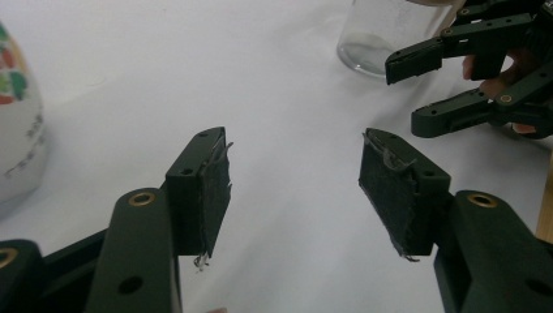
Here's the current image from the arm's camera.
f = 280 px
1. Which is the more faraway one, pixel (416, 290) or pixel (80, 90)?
Pixel (80, 90).
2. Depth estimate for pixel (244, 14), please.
Approximately 0.314 metres.
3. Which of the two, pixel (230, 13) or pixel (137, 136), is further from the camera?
Pixel (230, 13).
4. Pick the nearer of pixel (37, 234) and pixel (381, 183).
Pixel (381, 183).
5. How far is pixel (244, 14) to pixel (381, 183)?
Approximately 0.284 metres.
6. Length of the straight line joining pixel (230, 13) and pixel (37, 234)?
Approximately 0.268 metres.
